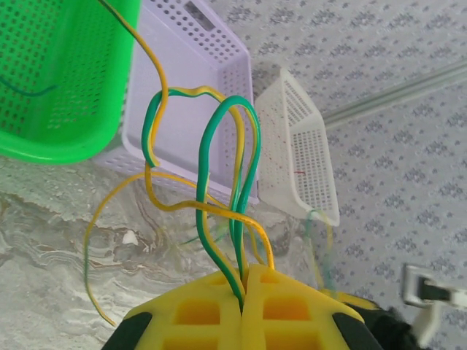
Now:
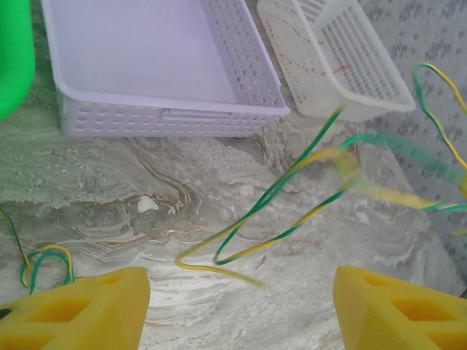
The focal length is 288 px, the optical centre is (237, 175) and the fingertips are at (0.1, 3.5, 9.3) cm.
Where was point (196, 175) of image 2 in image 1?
[172, 225]
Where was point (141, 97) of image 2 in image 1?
[165, 161]
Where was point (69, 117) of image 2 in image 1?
[108, 154]
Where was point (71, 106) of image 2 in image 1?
[118, 150]
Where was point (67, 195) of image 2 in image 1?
[76, 211]
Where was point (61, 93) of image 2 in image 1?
[121, 144]
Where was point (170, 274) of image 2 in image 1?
[128, 302]
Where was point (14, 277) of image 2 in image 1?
[15, 270]
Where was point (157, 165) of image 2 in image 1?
[148, 207]
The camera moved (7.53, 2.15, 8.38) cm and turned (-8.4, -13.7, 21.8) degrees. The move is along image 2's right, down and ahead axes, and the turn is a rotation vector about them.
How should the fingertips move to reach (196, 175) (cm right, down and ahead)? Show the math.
Same point in image 1: (172, 225)
Lens distortion: small
Without the rotation = (172, 225) rotated by (8.4, 13.7, -21.8) degrees = (255, 190)
Shift in x = 255 - 196 = 59 px
Pixels from centre = 255 - 237 = 18 px
Depth = (focal length × move right - pixels from centre × move ahead) / shift = (288 × 7.53 - 18 × 8.38) / 59 = (2168.64 - 150.84) / 59 = 2017.8 / 59 = 34.2 cm
Right of the camera = (x - centre x) × depth / focal length = (196 - 237) × 34.2 / 288 = -4.9 cm
Down from the camera = (y - centre y) × depth / focal length = (175 - 175) × 34.2 / 288 = 0.0 cm
Offset = (right, down, depth) - fingertips = (-4.9, 0.0, 34.2) - (0.1, 3.5, 9.3) = (-5.0, -3.5, 24.9) cm
Would the fingertips close on that exact spot? no
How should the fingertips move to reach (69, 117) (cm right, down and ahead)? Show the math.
Same point in image 1: (108, 154)
Lens distortion: small
Without the rotation = (108, 154) rotated by (8.4, 13.7, -21.8) degrees = (175, 149)
Shift in x = 175 - 69 = 106 px
Pixels from centre = 175 - 237 = -62 px
Depth = (focal length × move right - pixels from centre × move ahead) / shift = (288 × 7.53 - (-62) × 8.38) / 106 = (2168.64 - (-519.56)) / 106 = 2688.2 / 106 = 25.4 cm
Right of the camera ≈ -15.0 cm
Down from the camera ≈ -5.2 cm
Offset = (right, down, depth) - fingertips = (-15.0, -5.2, 25.4) - (0.1, 3.5, 9.3) = (-15.1, -8.7, 16.1) cm
Would the fingertips close on that exact spot? no
